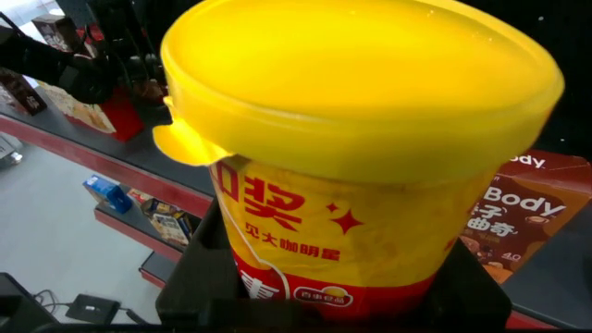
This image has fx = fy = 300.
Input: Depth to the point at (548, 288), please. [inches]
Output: approximately 13.6 in
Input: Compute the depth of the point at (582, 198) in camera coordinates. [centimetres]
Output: approximately 19.4 cm
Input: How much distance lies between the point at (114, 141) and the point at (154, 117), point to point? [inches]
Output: approximately 3.6 in
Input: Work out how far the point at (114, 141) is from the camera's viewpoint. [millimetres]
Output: approximately 610 mm
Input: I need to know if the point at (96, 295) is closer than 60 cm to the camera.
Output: no
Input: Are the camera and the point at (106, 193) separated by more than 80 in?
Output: no
